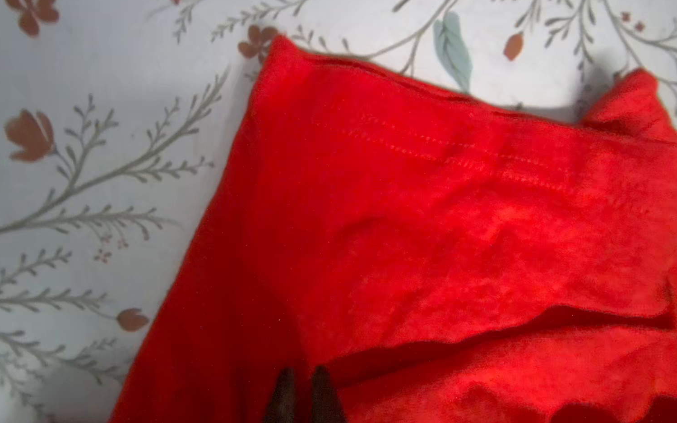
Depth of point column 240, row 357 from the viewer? 0.097 m.
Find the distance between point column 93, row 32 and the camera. 0.090 m.
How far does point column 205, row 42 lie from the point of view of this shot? 0.098 m.
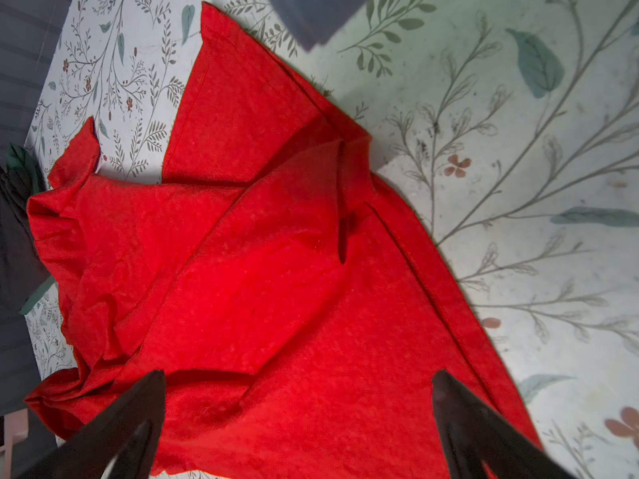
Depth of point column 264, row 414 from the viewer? 0.221 m.
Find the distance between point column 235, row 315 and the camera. 0.231 m.
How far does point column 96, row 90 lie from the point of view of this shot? 0.322 m.
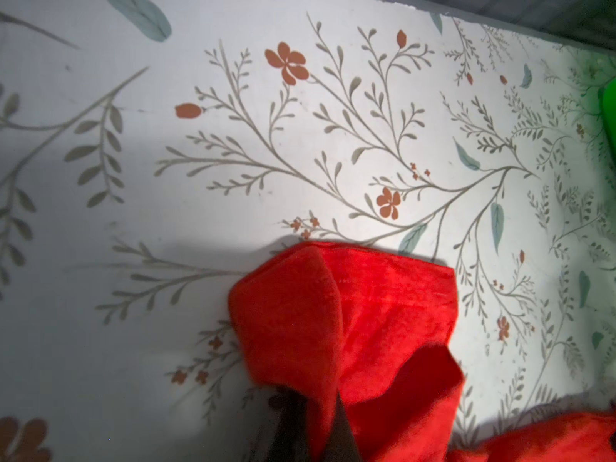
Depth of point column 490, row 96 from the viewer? 0.183 m.
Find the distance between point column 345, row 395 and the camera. 0.106 m.
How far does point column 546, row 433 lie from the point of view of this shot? 0.151 m.
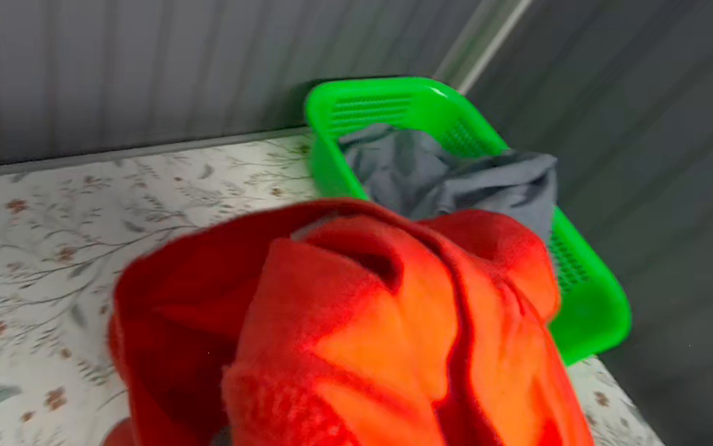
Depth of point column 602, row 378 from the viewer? 0.686 m.
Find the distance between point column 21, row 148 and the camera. 0.493 m.
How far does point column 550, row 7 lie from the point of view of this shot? 0.711 m.
